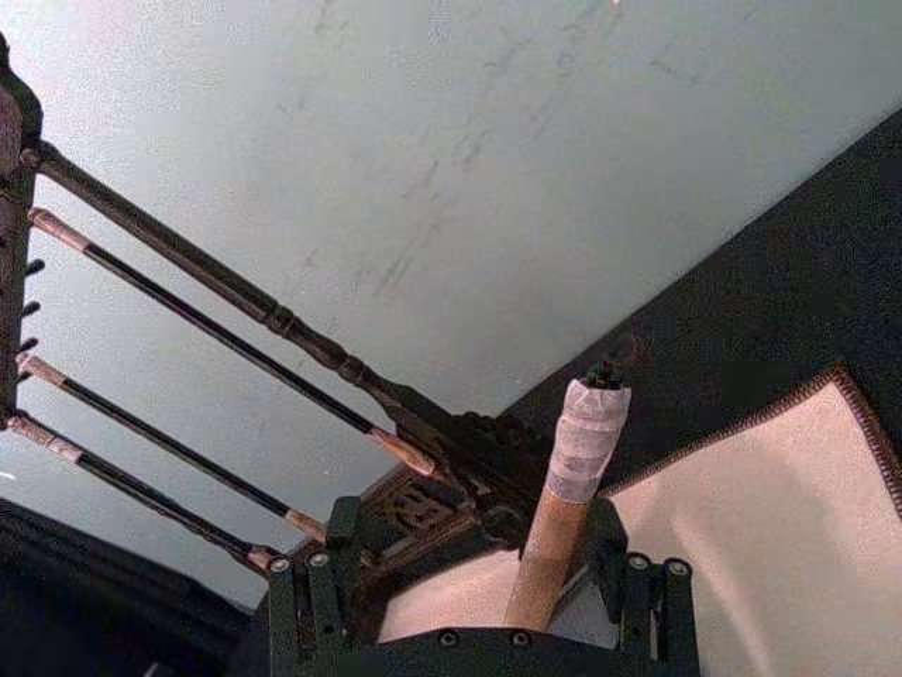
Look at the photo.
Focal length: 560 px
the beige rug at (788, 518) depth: 21.3 centimetres.
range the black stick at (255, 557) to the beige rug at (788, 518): 34.7 centimetres.
